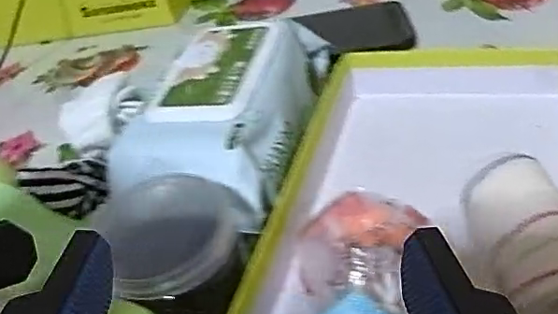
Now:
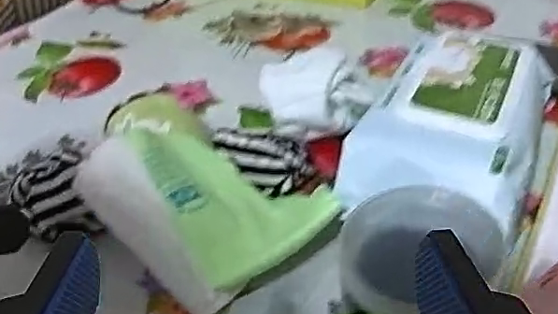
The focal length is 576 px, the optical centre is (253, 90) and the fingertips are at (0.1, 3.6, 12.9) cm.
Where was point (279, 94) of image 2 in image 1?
[74, 126]
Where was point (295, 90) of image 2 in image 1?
[86, 119]
